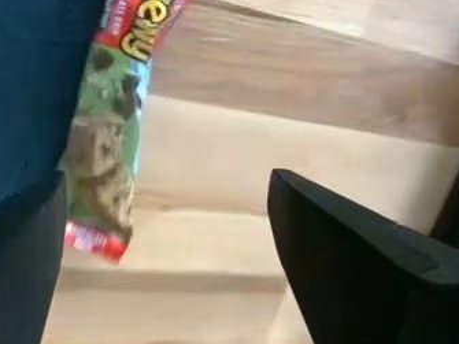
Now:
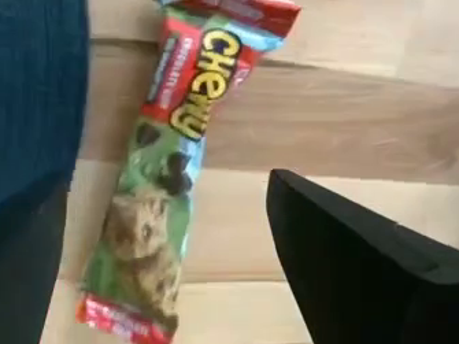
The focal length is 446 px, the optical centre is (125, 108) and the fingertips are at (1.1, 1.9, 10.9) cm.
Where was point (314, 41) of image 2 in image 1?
out of view
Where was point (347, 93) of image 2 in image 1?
[317, 47]
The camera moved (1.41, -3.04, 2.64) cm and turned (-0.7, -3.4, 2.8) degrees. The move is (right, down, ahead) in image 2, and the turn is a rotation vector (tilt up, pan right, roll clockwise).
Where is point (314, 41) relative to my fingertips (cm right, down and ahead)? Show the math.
In image 1: out of view, so can't triangulate
Depth: about 16.7 cm
Right of the camera = (x - centre x) * depth / focal length = (314 - 125) * 16.7 / 446 = 7.1 cm
Down from the camera = (y - centre y) * depth / focal length = (41 - 108) * 16.7 / 446 = -2.5 cm
From the fingertips = (right, down, depth) - fingertips = (7.1, -2.5, 16.7) - (1.1, 1.9, 10.9) = (6.0, -4.4, 5.8) cm
Between the fingers? no
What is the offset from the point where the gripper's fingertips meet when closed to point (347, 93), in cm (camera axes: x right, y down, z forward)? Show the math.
In image 1: (317, 47)
Lens distortion: small
Without the rotation = (317, 47) rotated by (0.7, 3.4, -2.8) degrees = (346, 29)
Shift in y = 29 - 93 = -64 px
Pixels from centre = 29 - 108 = -79 px
Depth = (focal length * move down - pixels from centre * move ahead) / shift = (446 * (-3.04) - (-79) * 2.64) / (-64) = (-1355.84 - (-208.56)) / (-64) = -1147.28 / (-64) = 17.9 cm
Right of the camera = (x - centre x) * depth / focal length = (347 - 125) * 17.9 / 446 = 8.9 cm
Down from the camera = (y - centre y) * depth / focal length = (93 - 108) * 17.9 / 446 = -0.6 cm
From the fingertips = (right, down, depth) - fingertips = (8.9, -0.6, 17.9) - (1.1, 1.9, 10.9) = (7.8, -2.5, 7.0) cm
Between the fingers? no
